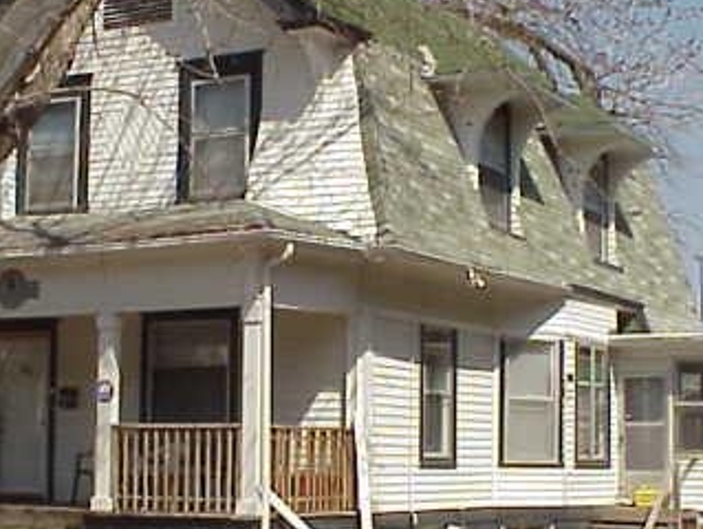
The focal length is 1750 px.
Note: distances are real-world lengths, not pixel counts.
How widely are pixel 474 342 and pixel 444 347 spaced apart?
958 mm

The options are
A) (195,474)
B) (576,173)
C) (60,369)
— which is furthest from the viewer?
(576,173)

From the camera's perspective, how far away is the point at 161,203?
21.8 m

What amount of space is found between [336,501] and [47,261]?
450cm

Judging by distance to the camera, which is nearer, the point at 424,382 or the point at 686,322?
the point at 424,382

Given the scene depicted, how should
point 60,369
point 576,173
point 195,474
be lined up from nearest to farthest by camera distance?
point 195,474, point 60,369, point 576,173

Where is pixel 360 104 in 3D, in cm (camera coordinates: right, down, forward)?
(11, -195, 2129)

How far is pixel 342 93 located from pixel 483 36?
3.24 meters

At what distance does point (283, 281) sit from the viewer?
19678 millimetres

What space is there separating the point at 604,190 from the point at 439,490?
8037mm

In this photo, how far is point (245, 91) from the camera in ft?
71.6

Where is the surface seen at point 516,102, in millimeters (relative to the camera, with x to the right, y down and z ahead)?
(2326, -2281, 24660)

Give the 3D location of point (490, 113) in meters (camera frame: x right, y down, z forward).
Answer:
(1.89, -2.06, 23.84)

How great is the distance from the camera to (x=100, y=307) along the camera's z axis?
67.7ft

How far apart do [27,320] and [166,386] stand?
2457mm

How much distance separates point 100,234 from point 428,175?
14.6ft

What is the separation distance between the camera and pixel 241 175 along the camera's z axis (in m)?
21.6

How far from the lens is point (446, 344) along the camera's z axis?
23025mm

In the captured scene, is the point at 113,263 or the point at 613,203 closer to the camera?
the point at 113,263

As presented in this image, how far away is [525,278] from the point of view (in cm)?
2321

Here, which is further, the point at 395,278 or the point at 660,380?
the point at 660,380

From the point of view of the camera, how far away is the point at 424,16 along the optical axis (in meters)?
25.8

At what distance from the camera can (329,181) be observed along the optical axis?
69.1 ft
